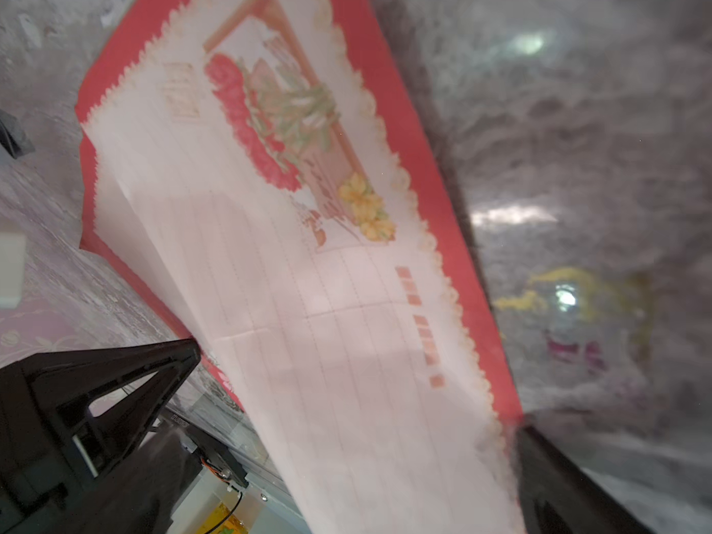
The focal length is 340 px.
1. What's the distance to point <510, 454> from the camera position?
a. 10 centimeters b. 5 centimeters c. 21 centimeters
a. 10 centimeters
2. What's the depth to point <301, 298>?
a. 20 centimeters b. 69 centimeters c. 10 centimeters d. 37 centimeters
c. 10 centimeters
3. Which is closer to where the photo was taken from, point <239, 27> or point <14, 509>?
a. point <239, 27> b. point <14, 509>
a. point <239, 27>
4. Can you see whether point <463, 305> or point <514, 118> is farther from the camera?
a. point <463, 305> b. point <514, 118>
a. point <463, 305>
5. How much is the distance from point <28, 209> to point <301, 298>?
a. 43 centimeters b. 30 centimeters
b. 30 centimeters
